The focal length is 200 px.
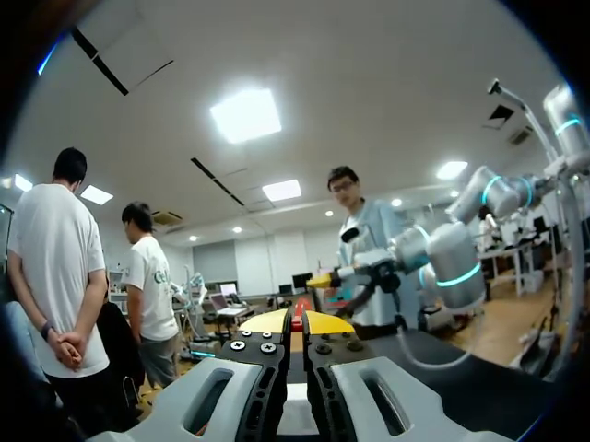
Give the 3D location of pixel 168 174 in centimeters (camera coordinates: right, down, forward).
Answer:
(-180.0, -72.8, 218.4)

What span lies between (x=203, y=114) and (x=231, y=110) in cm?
31.9

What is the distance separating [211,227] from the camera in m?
4.215

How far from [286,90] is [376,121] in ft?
3.815

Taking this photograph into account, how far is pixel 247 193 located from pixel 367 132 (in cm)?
216.2

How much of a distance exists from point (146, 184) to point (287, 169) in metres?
2.196

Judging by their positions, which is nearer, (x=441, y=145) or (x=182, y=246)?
(x=441, y=145)

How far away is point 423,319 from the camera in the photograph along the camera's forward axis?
1861 mm

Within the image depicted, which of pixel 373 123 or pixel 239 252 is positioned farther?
pixel 239 252

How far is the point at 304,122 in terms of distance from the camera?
192.8 cm

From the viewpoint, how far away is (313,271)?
5008mm

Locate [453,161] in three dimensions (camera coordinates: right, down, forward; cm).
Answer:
(318.2, -136.1, 294.0)

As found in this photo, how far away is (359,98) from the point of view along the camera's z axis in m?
1.617

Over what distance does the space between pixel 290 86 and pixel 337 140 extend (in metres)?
1.052

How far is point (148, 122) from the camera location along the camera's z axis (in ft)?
4.270

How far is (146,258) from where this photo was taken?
0.789 metres

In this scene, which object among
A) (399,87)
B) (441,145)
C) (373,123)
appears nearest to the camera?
(399,87)

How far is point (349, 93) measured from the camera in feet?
5.112

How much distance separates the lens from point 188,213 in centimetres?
343.0

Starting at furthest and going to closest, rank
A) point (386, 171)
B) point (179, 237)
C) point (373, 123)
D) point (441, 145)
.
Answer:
point (179, 237), point (386, 171), point (441, 145), point (373, 123)

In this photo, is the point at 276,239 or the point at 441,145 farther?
the point at 276,239

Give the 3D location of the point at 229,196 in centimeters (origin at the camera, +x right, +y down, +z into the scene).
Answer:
(-121.6, -53.4, 322.2)

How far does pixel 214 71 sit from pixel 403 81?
5.797 ft
